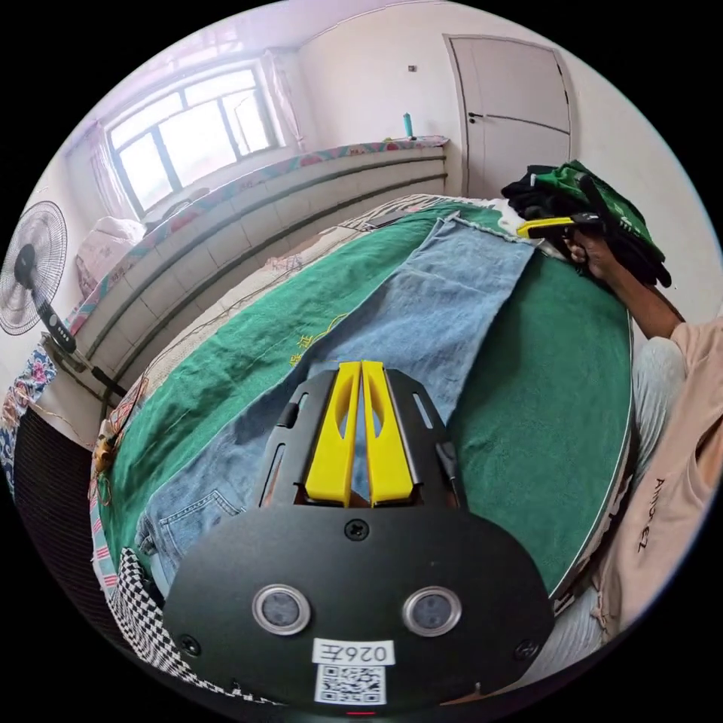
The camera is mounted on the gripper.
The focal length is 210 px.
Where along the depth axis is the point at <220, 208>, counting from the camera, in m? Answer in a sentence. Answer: From the viewpoint of this photo, the point at <220, 208> is 0.808 m away.
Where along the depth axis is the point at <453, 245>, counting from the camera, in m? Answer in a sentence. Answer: From the viewpoint of this photo, the point at <453, 245> is 0.484 m away.
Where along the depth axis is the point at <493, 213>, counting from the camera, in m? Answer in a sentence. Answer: From the viewpoint of this photo, the point at <493, 213> is 0.616 m away.
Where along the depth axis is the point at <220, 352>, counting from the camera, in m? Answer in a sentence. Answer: From the viewpoint of this photo, the point at <220, 352> is 0.419 m away.
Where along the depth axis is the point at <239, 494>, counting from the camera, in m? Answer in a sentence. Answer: From the viewpoint of this photo, the point at <239, 494> is 0.250 m away.
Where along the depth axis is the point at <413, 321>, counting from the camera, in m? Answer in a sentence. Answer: From the viewpoint of this photo, the point at <413, 321> is 0.357 m away.
